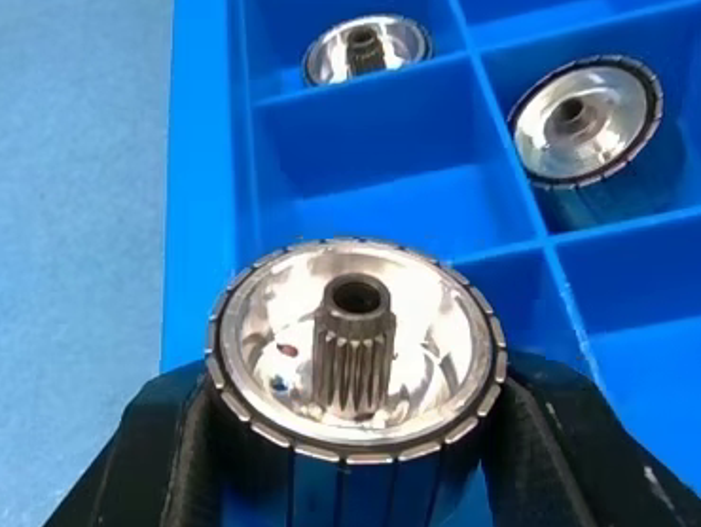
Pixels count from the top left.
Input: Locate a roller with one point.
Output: (355, 381)
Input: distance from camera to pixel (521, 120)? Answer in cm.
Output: roughly 16.8 cm
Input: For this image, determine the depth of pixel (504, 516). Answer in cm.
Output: roughly 9.1 cm
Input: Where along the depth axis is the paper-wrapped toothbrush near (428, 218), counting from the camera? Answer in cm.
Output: no paper-wrapped toothbrush in this image
